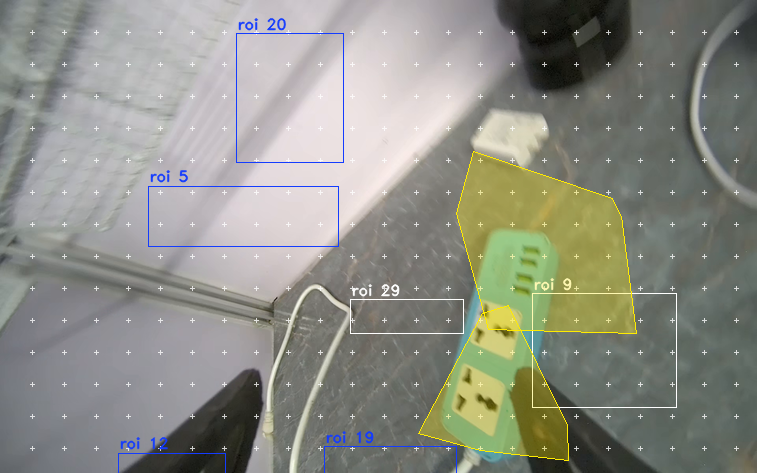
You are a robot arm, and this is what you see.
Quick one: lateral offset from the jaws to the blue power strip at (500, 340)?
92mm to the right.
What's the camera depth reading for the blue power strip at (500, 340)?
Around 206mm.
